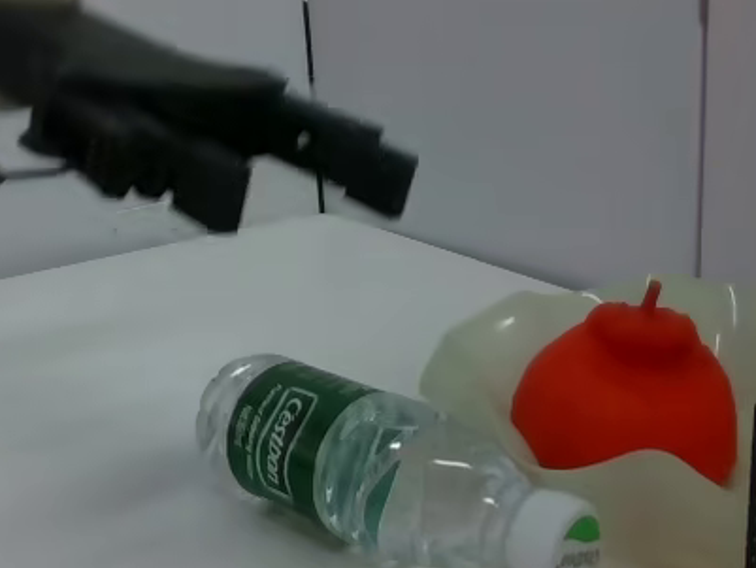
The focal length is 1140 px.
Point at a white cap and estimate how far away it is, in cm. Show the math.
Pixel: (553, 544)
Endpoints: (511, 525), (600, 558)
Size in pixels = √((600 − 511)² + (558 − 525)²) = 95 px
True size ≈ 3.2 cm
Distance = focal length × true size ÷ size in pixels = 1140 × 3.2 ÷ 95 = 38.4 cm
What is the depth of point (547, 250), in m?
0.736
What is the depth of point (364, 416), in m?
0.421
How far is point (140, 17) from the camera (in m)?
0.885
